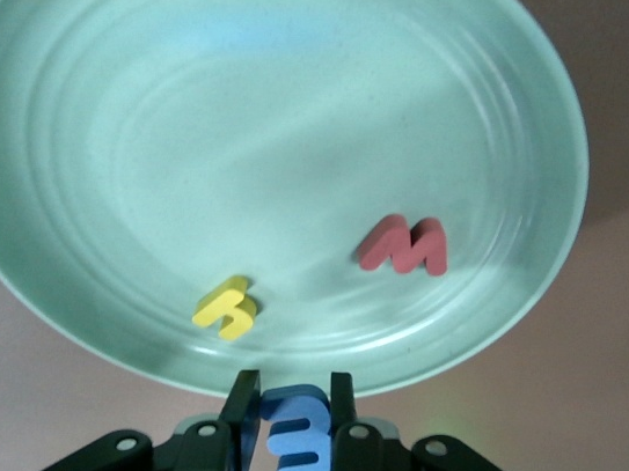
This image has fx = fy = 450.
Question: Compute the depth of the blue E-like lowercase letter in camera coordinates.
Answer: 14.9 centimeters

Question: From this vantage point, how far off is the spot at [126, 194]?
Answer: 16.6 centimeters

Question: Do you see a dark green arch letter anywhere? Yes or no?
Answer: No

Question: What's the depth of the spot at [204, 281] in this frame?
Answer: 19.5 centimeters

